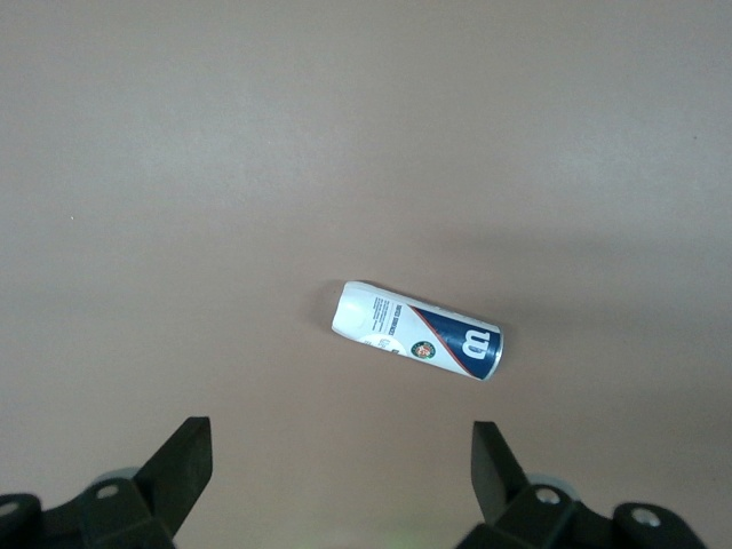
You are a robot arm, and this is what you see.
Input: depth of the spot at pixel <319, 278>
Roughly is fine.
Output: 60 centimetres.
Input: What's the range from the camera to the toppled can @ <418, 331>? Roughly is fine.
Output: 55 centimetres.
Input: Is the spot at pixel <76, 469> farther from the camera than the spot at pixel <708, 63>, or is it the other way around?
Output: The spot at pixel <76, 469>.
Input: what depth is the spot at pixel <506, 181> at
Roughly is fine.
Output: 58 centimetres.
